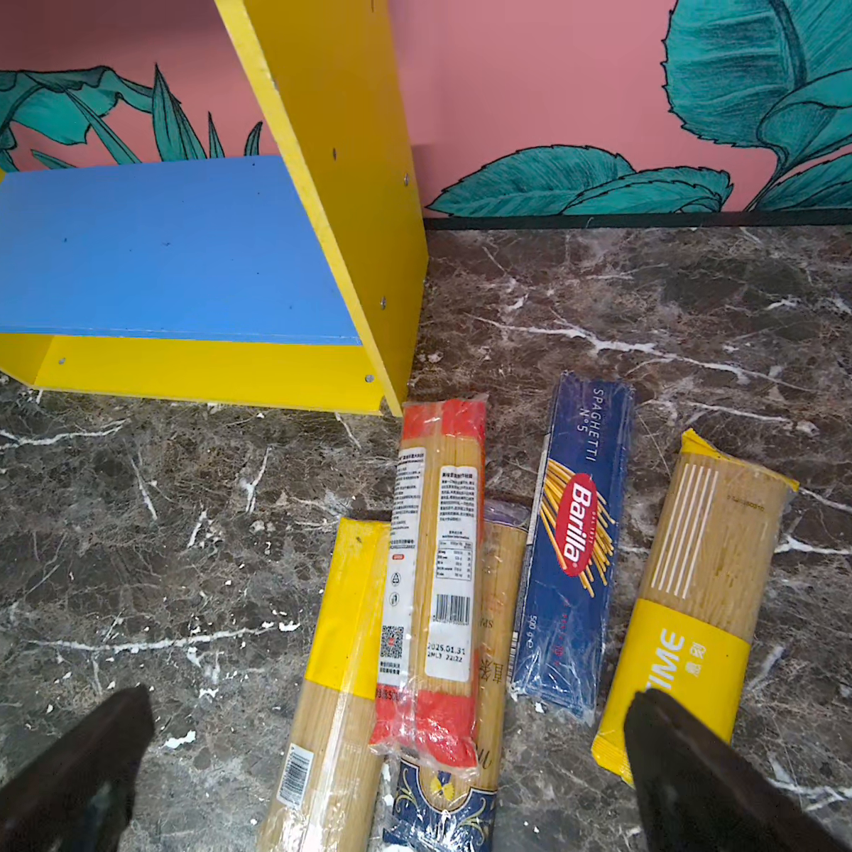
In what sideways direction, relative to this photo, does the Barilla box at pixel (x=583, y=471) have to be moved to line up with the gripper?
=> left
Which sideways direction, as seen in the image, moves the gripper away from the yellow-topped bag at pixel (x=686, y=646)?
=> left
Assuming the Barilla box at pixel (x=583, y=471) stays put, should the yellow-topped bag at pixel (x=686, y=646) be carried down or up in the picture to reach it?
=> up
